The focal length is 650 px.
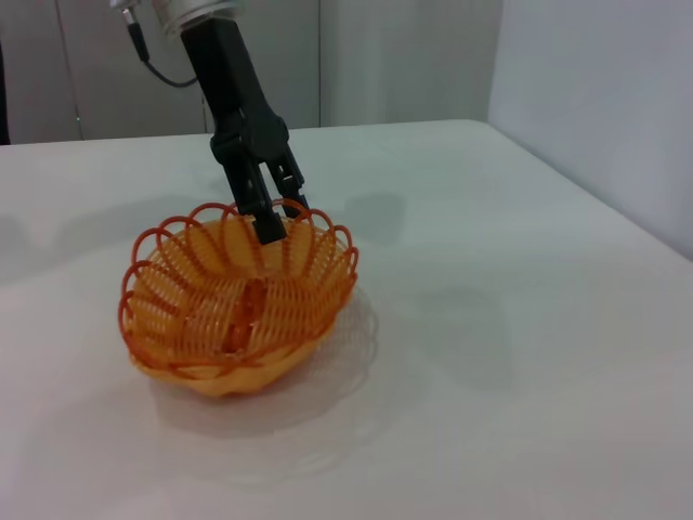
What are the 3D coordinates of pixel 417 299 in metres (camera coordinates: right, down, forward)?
(0.047, 0.028, 0.480)

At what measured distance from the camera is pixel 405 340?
0.435m

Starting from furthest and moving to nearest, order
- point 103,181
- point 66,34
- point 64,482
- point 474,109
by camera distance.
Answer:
point 66,34 > point 474,109 > point 103,181 > point 64,482

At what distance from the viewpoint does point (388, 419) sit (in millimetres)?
370

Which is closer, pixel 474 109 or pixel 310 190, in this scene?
pixel 310 190

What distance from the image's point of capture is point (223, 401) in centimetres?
37.5

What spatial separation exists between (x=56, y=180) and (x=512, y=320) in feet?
1.422

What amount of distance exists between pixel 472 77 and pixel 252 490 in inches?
34.60

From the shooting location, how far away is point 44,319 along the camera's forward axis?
0.431 m

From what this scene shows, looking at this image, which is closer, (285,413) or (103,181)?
(285,413)

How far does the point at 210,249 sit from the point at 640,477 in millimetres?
295

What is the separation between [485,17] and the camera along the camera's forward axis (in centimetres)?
100.2

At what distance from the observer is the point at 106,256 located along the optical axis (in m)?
0.504

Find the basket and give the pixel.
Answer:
[233, 310]

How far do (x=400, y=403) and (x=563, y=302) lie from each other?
0.576ft

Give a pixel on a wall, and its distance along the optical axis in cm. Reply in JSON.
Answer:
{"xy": [596, 99], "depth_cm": 65.1}

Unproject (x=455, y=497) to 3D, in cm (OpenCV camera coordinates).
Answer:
(5.0, 11.7, 32.7)

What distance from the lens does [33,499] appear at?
0.310m

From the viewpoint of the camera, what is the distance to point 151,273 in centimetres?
41.7
